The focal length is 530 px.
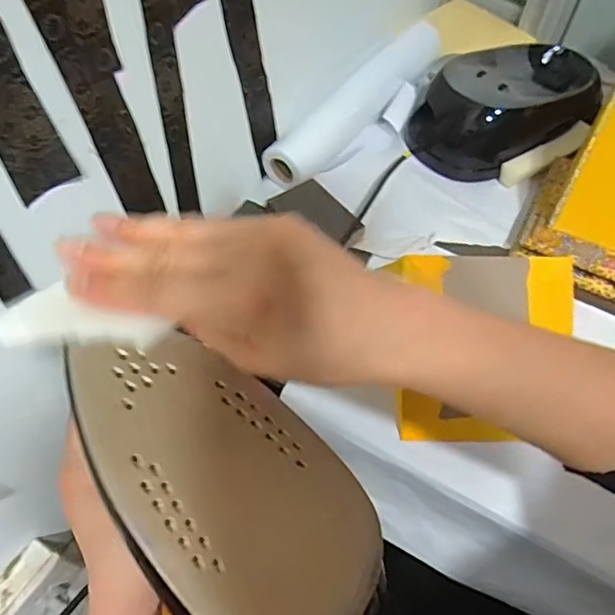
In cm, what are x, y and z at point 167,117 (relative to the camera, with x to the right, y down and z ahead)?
(-13.1, -17.8, 49.4)

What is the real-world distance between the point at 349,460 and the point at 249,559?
0.819 ft

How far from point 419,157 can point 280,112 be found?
56.5 centimetres

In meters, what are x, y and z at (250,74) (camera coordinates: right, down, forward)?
(-0.061, -0.249, 0.565)

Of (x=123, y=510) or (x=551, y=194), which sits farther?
(x=551, y=194)

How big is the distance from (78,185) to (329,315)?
305 millimetres

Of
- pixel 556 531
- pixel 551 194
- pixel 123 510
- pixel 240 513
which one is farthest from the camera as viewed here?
pixel 551 194

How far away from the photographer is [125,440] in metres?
0.25

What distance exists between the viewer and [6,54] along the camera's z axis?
338 millimetres

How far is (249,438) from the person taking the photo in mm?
283

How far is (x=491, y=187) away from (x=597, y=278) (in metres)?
0.18

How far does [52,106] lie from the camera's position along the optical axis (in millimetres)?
384

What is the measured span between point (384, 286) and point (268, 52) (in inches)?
40.10

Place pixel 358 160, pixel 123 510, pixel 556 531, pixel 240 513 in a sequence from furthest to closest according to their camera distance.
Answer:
pixel 358 160
pixel 556 531
pixel 240 513
pixel 123 510

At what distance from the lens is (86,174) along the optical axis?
17.40 inches

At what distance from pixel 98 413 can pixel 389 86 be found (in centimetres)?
62.6

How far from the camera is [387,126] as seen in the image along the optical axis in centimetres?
70.2

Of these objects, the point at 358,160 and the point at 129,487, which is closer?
the point at 129,487

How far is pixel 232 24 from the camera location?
1.675 feet

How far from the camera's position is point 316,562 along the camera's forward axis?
27.1cm

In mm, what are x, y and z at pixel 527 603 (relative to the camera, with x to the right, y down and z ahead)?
(197, 266, 474)

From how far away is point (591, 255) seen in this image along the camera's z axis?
56.3 cm

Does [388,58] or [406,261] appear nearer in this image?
[406,261]
